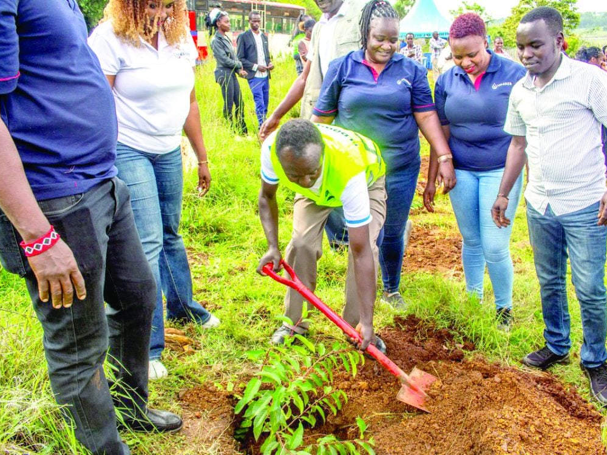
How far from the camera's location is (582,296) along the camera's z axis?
9.07 feet

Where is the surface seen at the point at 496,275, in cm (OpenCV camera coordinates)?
(123, 31, 340)

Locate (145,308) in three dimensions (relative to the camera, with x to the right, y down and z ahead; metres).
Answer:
(-0.63, 0.33, 2.17)

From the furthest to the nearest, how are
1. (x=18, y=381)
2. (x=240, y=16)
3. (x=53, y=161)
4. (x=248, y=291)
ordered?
(x=240, y=16), (x=248, y=291), (x=18, y=381), (x=53, y=161)

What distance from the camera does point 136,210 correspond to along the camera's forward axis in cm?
260

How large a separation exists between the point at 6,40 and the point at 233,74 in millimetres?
6714

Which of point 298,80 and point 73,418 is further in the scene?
point 298,80

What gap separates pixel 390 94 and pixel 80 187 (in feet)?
6.62

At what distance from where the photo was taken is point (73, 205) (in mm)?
1717

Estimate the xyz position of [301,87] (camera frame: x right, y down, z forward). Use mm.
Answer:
(-12, -1131, 4349)

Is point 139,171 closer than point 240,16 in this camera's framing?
Yes

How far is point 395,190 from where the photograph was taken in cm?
345

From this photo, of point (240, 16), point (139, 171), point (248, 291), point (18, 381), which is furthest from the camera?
point (240, 16)

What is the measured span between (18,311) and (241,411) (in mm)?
1328

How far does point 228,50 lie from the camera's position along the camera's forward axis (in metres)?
8.09

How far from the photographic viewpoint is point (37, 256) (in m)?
1.57

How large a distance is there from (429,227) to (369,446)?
362cm

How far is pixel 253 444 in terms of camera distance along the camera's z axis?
2.56 m

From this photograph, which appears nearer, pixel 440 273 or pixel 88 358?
pixel 88 358

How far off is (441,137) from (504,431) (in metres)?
1.77

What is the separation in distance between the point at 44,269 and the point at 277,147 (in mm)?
1172

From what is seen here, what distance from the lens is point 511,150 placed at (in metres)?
3.03

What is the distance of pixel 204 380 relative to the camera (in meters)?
2.87
